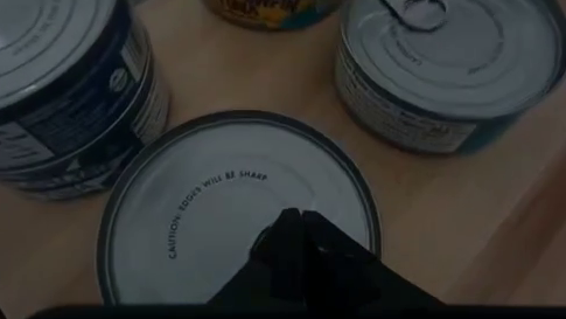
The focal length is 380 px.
closest to lens, the surface at 323,173 or the surface at 266,5	surface at 323,173
the surface at 81,189 depth value (m)	0.140
camera-to-surface at 124,295 distance (m)	0.114
the surface at 44,87 distance from viewpoint (m)	0.097
depth reading for the surface at 11,276 (m)	0.137
camera-to-surface at 283,187 distance (m)	0.127
the surface at 283,187 to the surface at 44,87 straight line (m)	0.075
